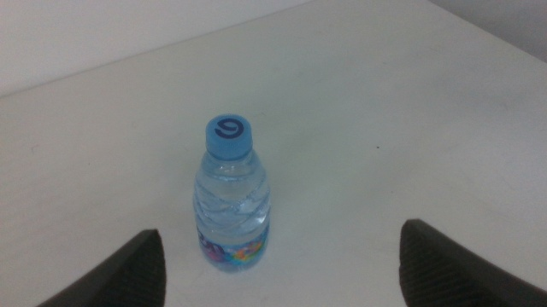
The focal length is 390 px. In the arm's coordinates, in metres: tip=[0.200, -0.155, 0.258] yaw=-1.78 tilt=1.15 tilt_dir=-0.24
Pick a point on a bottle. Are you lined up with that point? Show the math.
Bottle: pixel (231, 186)
Spot straight below the gripper: below the image
Offset right in the image: about -0.027 m
Offset up in the image: about 0.114 m
Image right, in the arm's axes = (cos(yaw), sin(yaw)) = (cos(-1.78), sin(-1.78)) = (-0.208, -0.978)
Image up, in the arm's axes = (-sin(yaw), cos(yaw)) = (0.978, -0.208)
Move = offset right * image right + offset up * image up = -0.027 * (-0.208, -0.978) + 0.114 * (0.978, -0.208) = (0.117, 0.003) m
Target = tip + move = (0.200, -0.155) + (0.117, 0.003) = (0.317, -0.152) m
Distance to move = sqrt(0.117^2 + 0.003^2) = 0.117 m
Lined up (within 0.02 m)? 0.117 >= 0.02, so no
